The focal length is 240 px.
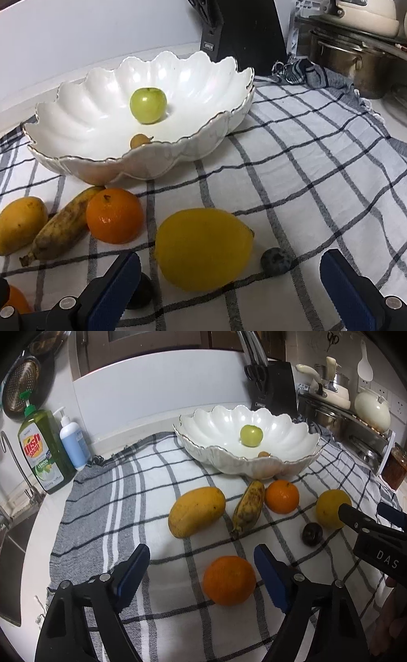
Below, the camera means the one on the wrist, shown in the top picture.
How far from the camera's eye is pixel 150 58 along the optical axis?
17.97 inches

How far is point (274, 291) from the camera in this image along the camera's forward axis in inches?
5.86

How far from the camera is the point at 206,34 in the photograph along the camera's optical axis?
41.4 cm

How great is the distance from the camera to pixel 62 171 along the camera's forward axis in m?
0.212

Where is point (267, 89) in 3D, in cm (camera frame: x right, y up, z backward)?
(11.0, 13.6, -40.7)

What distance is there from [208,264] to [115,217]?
8.2cm

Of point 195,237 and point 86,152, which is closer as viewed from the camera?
point 195,237

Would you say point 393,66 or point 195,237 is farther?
point 393,66

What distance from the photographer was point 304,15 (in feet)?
1.417

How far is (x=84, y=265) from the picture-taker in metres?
0.173

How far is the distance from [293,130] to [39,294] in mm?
337

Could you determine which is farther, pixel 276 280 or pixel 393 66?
pixel 393 66

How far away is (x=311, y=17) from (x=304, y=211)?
42.7 centimetres

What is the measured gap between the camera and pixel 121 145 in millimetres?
289

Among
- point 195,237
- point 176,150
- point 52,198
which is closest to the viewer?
point 195,237

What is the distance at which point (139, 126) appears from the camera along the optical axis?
317mm

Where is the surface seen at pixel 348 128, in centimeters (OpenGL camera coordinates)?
(19.8, 5.4, -29.2)

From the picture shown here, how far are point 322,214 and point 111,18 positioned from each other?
1.569 feet

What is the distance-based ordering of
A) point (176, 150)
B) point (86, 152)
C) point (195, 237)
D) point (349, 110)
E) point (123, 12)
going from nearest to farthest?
point (195, 237), point (176, 150), point (86, 152), point (349, 110), point (123, 12)

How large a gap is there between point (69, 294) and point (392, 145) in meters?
0.404

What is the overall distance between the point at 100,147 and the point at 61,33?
28.7 cm

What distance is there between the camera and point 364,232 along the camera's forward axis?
17.5cm

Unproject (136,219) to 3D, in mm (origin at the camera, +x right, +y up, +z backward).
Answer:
(-52, -41, -182)
